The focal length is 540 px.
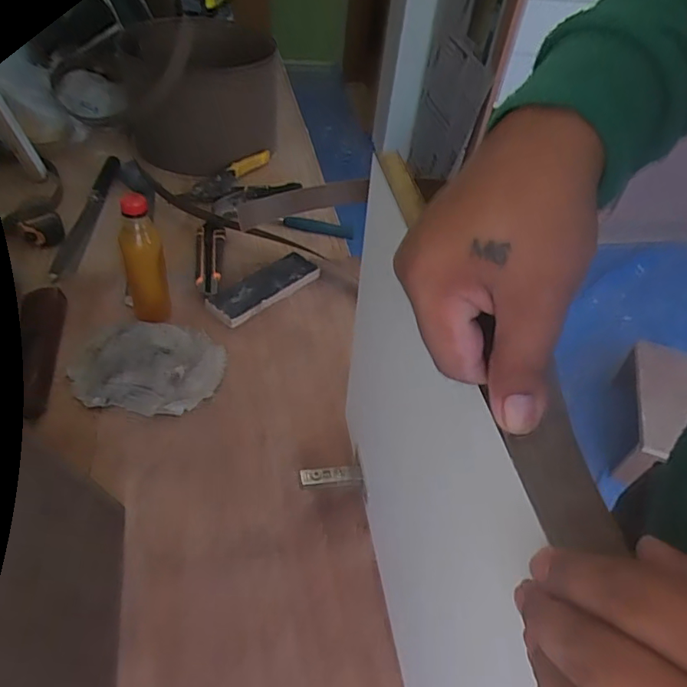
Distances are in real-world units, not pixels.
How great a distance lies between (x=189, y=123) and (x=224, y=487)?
2.845 feet

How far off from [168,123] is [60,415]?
30.66 inches

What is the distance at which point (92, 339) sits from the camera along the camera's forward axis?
707mm

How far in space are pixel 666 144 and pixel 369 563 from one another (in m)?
0.446

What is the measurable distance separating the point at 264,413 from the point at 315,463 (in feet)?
0.300

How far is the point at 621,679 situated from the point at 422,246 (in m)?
0.158

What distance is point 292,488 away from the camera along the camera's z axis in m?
0.587

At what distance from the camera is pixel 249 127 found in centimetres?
116.7

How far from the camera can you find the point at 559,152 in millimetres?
207

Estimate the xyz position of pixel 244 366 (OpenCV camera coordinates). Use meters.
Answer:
(-0.127, 0.029, 0.698)

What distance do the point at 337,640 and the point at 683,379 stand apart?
47.86 inches

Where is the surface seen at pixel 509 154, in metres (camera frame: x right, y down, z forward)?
(0.065, -0.074, 0.211)

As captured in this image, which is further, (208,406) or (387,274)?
(208,406)

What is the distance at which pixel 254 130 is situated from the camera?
1.177m

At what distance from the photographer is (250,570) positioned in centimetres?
53.0

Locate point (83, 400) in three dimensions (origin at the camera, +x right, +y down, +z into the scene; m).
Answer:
(-0.310, 0.068, 0.642)

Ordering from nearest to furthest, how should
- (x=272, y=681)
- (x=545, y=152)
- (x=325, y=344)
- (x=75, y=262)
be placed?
(x=545, y=152), (x=272, y=681), (x=325, y=344), (x=75, y=262)

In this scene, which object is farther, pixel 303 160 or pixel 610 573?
pixel 303 160

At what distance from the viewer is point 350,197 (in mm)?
668

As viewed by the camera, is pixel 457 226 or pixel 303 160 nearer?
pixel 457 226

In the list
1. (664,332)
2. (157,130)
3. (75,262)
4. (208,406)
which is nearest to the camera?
(208,406)

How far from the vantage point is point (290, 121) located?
1167 mm

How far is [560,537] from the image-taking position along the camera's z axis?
8.48 inches
